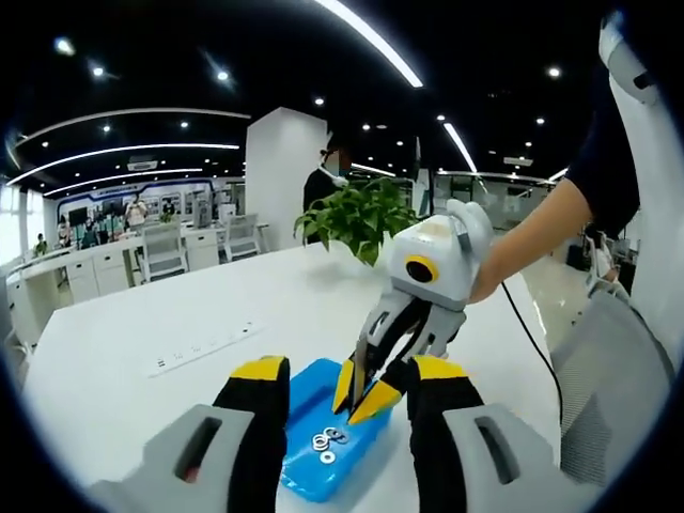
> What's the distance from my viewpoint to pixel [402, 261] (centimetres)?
Around 17.0 cm
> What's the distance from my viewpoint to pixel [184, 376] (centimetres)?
Around 26.1 cm
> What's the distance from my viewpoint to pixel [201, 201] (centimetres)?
Around 275.5 cm
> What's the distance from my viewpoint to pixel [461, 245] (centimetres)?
Around 15.2 cm
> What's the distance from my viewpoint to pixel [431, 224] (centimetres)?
Around 16.4 cm
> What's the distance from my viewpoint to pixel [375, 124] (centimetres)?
Around 388.9 cm
